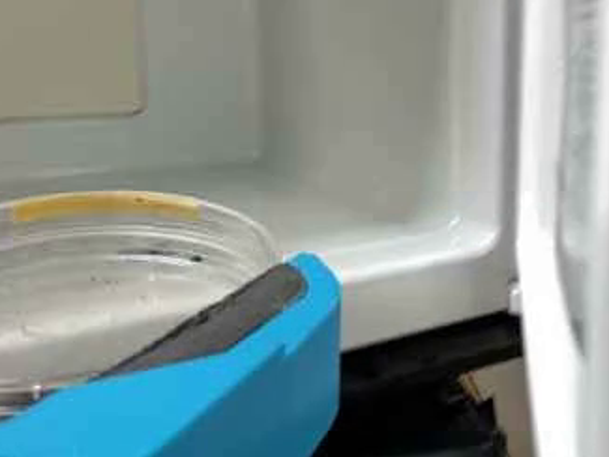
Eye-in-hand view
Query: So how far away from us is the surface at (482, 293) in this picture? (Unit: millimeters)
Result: Somewhere near 402 millimeters.
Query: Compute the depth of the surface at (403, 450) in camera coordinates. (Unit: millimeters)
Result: 366 millimeters or so.
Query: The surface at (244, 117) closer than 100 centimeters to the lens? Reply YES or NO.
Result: YES
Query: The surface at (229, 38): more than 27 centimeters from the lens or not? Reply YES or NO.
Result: YES
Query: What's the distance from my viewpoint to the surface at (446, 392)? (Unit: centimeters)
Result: Its depth is about 39.6 centimeters.
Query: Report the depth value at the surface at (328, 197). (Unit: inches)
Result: 20.2 inches from the camera.
